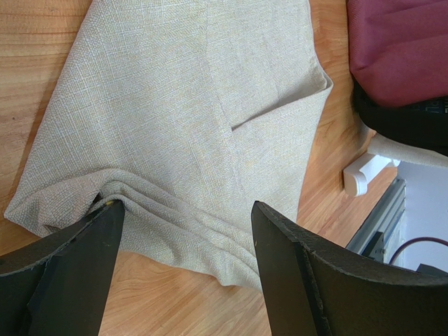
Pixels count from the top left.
How far is the maroon garment near (416, 41) from the end of the gripper fingers?
1: 4.3 inches 2: 14.5 inches 3: 7.9 inches 4: 26.6 inches
-> 2
After going 5.9 inches forward, am I still short of the napkin near (192, 104)?
1: Yes 2: No
-> 2
